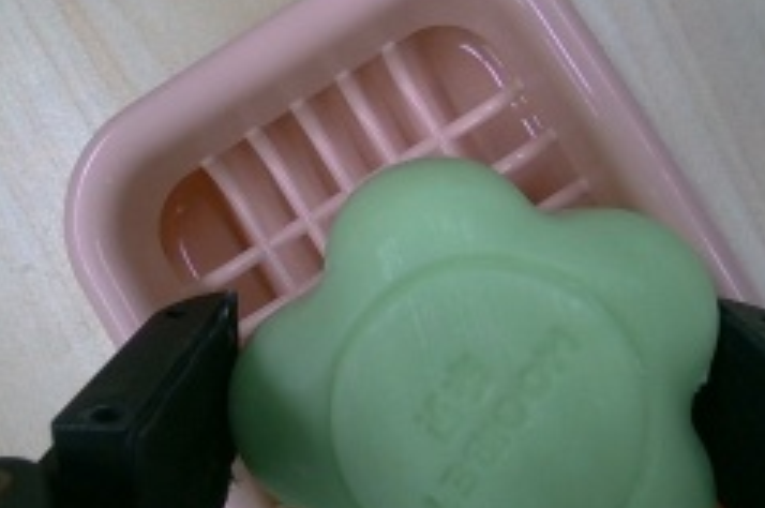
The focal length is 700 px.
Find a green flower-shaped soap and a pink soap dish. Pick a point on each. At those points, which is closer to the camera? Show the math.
Green flower-shaped soap: pixel (486, 416), depth ≈ 8.2 cm
Pink soap dish: pixel (197, 155), depth ≈ 11.0 cm
Comparison: 8.2 < 11.0
Closer to the camera: green flower-shaped soap
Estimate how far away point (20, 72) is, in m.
0.138
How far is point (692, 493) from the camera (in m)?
0.074
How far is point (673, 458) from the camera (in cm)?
7.7
